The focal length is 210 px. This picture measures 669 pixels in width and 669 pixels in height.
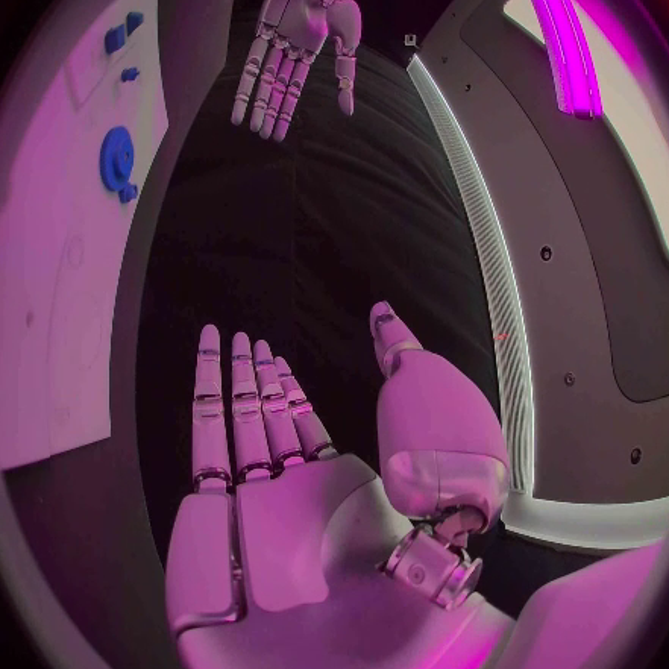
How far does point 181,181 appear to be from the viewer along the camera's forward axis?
568 mm

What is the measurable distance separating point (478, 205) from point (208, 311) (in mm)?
1873

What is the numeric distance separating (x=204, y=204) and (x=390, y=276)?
0.801m

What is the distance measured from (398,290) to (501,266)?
0.964 meters

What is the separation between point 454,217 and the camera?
1.264m

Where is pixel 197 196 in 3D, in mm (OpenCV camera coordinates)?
(-511, -414, 607)

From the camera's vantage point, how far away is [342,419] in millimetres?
678

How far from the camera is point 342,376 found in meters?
0.708

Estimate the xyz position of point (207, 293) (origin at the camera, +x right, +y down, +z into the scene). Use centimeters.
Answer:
(-38.8, -10.1, 55.4)

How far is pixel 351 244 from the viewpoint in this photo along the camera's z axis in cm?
83.2

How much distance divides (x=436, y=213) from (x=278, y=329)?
1.174 meters

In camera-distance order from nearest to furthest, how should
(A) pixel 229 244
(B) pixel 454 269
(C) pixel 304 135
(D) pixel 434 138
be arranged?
(A) pixel 229 244, (C) pixel 304 135, (B) pixel 454 269, (D) pixel 434 138

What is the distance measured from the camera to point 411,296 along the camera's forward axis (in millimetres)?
915

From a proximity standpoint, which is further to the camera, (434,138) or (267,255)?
(434,138)

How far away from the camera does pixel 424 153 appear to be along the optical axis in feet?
4.293

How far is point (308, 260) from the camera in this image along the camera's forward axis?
74.2cm

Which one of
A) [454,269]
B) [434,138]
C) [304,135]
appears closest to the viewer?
[304,135]

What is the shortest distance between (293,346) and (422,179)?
127.4 cm

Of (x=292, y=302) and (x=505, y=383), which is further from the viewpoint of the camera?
(x=505, y=383)

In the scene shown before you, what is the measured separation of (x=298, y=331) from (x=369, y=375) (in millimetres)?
292

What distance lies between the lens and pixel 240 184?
2.240 feet

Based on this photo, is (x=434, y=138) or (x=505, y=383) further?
(x=434, y=138)

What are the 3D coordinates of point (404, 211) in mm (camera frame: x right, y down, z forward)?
(383, -548, 1025)
